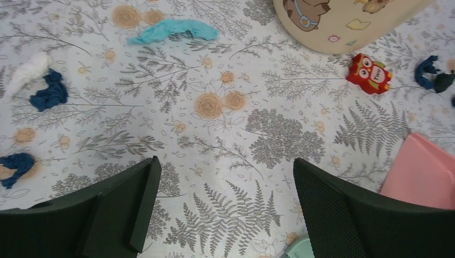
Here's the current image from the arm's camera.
Find the left/right offset of the pink dustpan relative to the tips of the gripper.
1: 31.8 centimetres right
2: 31.8 centimetres left
1

Estimate depth: the pink dustpan.
1: 37.8 centimetres
2: 25.7 centimetres
3: 17.4 centimetres
1

